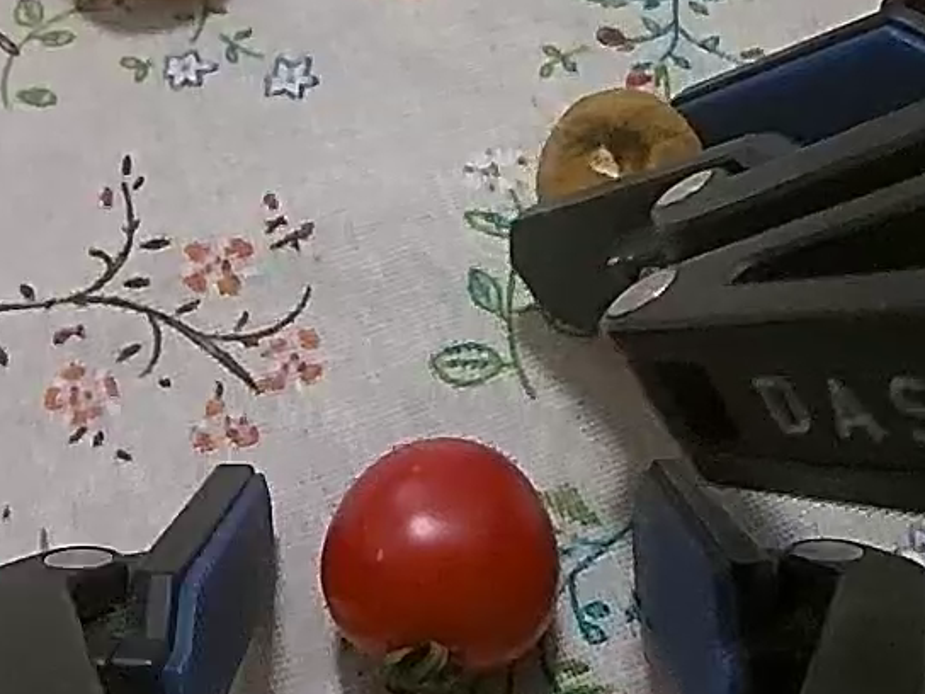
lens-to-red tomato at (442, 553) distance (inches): 5.5
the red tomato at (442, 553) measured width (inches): 1.1
